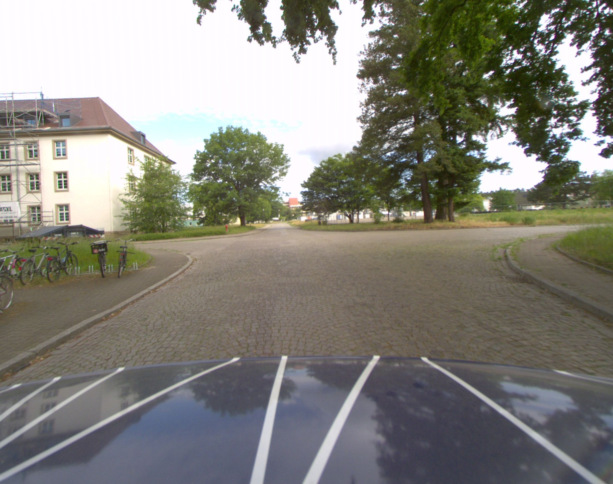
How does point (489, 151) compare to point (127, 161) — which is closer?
point (489, 151)

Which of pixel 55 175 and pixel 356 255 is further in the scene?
pixel 55 175

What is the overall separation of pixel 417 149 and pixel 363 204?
19941mm

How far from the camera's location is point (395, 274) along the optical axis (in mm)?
7879

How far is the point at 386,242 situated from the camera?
1625 centimetres

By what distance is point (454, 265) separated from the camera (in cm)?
921

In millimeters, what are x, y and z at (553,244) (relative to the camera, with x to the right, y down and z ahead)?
(10707, 32, 12917)

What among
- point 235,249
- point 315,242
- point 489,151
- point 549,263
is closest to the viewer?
point 549,263

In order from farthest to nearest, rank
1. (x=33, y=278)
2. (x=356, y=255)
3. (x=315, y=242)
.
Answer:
(x=315, y=242) → (x=356, y=255) → (x=33, y=278)

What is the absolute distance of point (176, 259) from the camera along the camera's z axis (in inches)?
489

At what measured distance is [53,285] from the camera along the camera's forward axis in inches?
286

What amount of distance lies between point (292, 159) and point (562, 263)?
138ft

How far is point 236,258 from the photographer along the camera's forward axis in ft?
39.2

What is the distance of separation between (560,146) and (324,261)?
861 centimetres

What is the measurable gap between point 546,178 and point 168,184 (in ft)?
101

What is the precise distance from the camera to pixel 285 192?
1989 inches

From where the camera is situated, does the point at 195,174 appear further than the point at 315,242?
Yes

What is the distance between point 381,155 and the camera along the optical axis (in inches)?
944

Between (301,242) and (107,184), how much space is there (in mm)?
23785

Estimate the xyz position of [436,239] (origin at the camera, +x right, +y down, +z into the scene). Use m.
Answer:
(7.52, -0.18, 16.67)

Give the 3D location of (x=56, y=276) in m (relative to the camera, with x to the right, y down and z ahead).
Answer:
(-7.32, 1.00, 7.46)

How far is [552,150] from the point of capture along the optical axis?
9088 millimetres

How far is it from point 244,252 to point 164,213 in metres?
19.6
